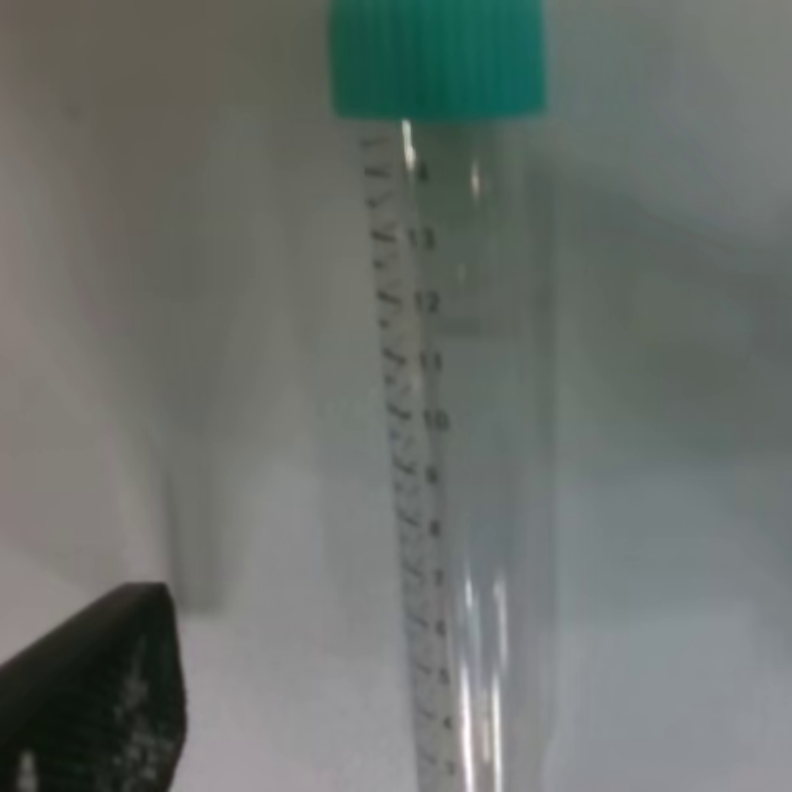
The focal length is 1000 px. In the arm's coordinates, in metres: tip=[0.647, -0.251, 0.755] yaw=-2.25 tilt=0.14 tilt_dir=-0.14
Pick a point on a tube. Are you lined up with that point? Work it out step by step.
Tube: pixel (466, 479)
Where the gripper would land: (548, 608)
Offset right in the image: about -0.011 m
Offset up in the image: about 0.018 m
Image right, in the arm's axes = (cos(yaw), sin(yaw)) = (cos(-2.25), sin(-2.25)) = (-0.628, -0.778)
Image up, in the arm's axes = (-sin(yaw), cos(yaw)) = (0.778, -0.628)
Move = offset right * image right + offset up * image up = -0.011 * (-0.628, -0.778) + 0.018 * (0.778, -0.628) = (0.021, -0.003) m
Goal = tip + move = (0.647, -0.251) + (0.021, -0.003) = (0.668, -0.254) m
Length of the move = sqrt(0.021^2 + (-0.003)^2) = 0.021 m
Lined up (within 0.02 m)? 0.021 >= 0.02, so no
